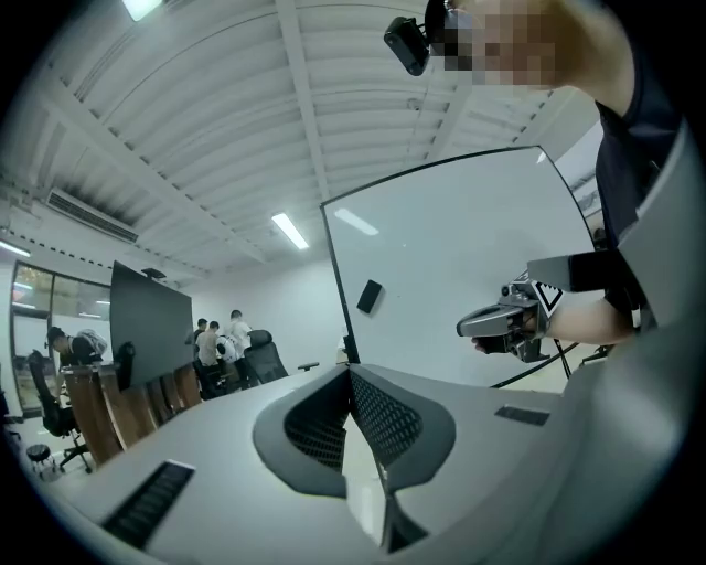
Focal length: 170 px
**Question:** Check if point (355, 223) is closer to camera than the whiteboard at (441, 264).
Options: Yes | No
**Answer:** No

**Question:** What's the distance from my viewpoint to point (378, 244)?
Options: 0.39 meters | 0.62 meters
**Answer:** 0.62 meters

**Question:** Give me the depth of point (268, 240).
Options: 1.02 meters | 3.24 meters | 1.82 meters | 0.57 meters
**Answer:** 3.24 meters

